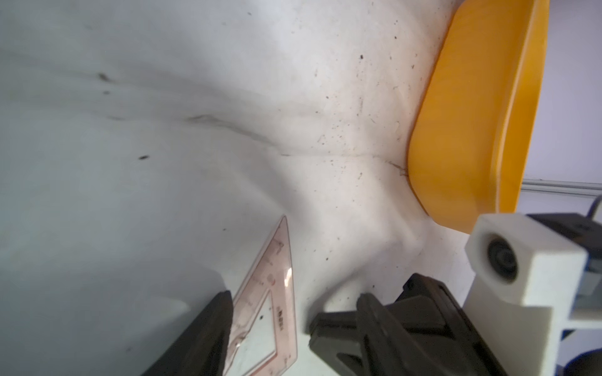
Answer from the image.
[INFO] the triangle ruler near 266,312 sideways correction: 1.5 cm to the left
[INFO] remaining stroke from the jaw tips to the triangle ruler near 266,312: 0.6 cm
